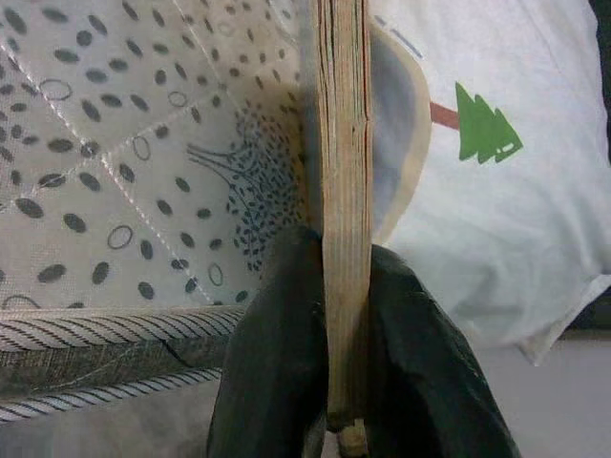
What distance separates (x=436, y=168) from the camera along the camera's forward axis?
0.196m

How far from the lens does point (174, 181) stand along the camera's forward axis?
168mm

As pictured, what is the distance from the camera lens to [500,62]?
197 millimetres

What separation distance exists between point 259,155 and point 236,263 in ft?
0.206

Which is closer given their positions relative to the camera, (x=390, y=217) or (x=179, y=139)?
(x=179, y=139)

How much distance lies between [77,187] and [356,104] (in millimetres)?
114

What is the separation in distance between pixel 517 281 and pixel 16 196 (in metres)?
0.255

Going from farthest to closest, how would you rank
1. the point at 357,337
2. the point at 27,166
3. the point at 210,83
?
the point at 210,83, the point at 27,166, the point at 357,337

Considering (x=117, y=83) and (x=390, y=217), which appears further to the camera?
(x=390, y=217)

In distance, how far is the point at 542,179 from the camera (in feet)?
0.685

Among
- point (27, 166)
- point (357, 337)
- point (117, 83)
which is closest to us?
point (357, 337)

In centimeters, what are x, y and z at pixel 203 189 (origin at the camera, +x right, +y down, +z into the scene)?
(-4.8, -1.7, 17.9)

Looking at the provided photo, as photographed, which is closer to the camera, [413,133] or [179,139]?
[179,139]

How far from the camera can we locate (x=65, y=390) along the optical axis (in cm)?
13.3

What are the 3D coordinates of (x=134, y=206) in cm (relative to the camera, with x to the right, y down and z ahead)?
(-6.8, -0.8, 15.3)

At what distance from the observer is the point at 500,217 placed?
204 mm

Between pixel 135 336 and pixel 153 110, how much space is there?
0.093 metres

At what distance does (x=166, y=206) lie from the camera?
0.163 m

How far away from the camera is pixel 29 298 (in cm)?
12.1

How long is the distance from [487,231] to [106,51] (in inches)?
7.71

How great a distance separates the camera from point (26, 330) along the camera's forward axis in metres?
0.119

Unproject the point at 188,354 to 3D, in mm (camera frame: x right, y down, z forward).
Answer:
(-50, 54, 164)
